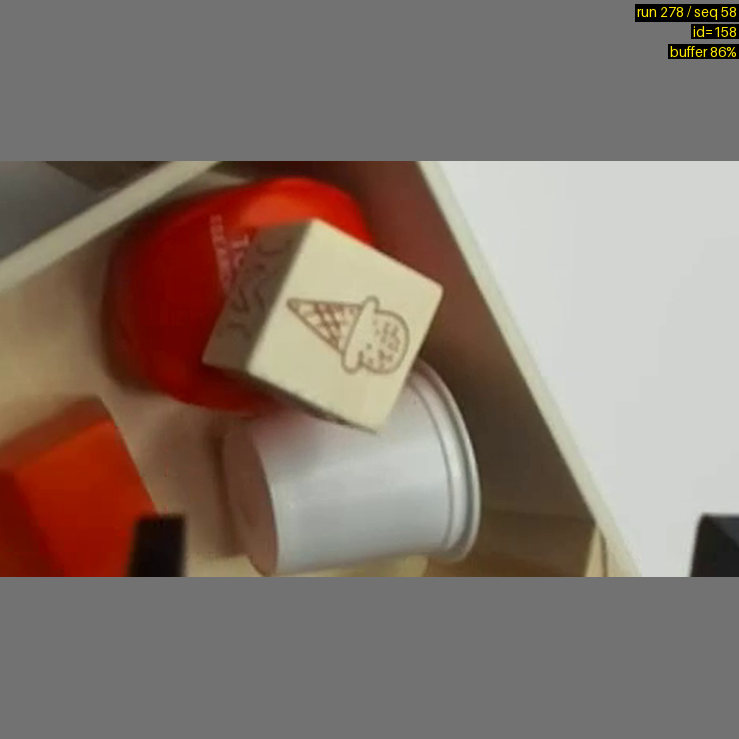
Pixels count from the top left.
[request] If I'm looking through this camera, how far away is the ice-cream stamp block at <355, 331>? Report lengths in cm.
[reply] approx. 22.6 cm
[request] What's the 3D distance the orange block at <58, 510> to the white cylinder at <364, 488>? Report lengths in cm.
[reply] approx. 6.7 cm
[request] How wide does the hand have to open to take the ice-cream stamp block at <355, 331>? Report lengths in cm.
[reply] approx. 4.0 cm
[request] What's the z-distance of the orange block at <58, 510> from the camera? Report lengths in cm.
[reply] approx. 23.0 cm
